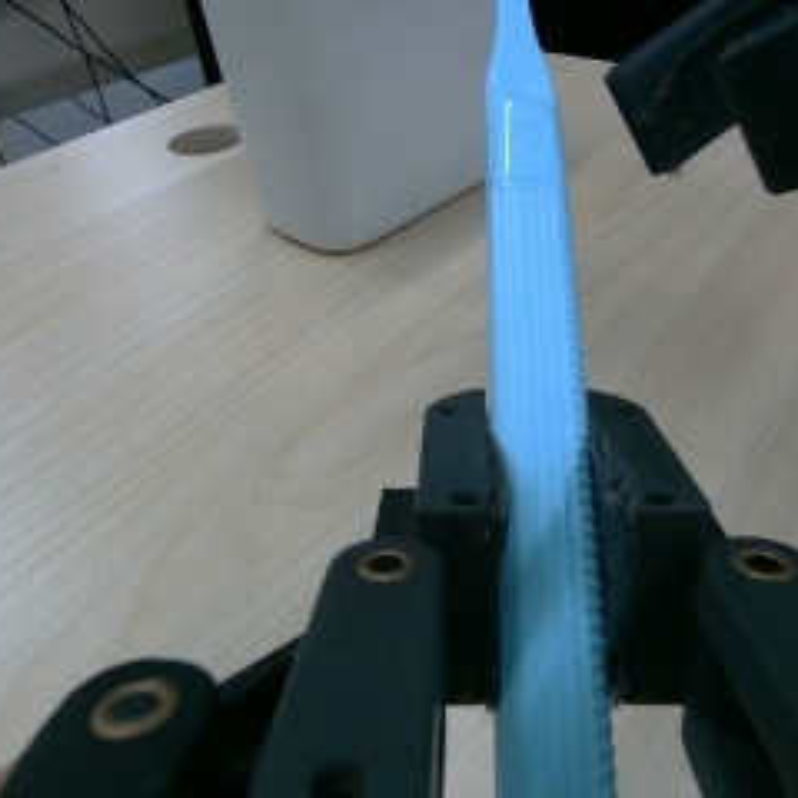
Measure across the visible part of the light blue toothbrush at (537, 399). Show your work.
Real span ≈ 1.1 cm
Edge pixels: (490, 400), (586, 398)
Span in the image = √((586 - 490)² + (400 - 398)²) = 96 px
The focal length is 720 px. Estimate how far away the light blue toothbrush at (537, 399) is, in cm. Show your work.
Distance = focal length · real span / span in the image = 720 · 1.1 / 96 = 8.3 cm
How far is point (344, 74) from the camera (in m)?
0.281
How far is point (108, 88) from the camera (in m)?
1.656
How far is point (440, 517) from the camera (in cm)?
6.7
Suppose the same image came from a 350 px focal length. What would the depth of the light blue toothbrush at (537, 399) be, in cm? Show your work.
Distance = focal length · real span / span in the image = 350 · 1.1 / 96 = 4.0 cm
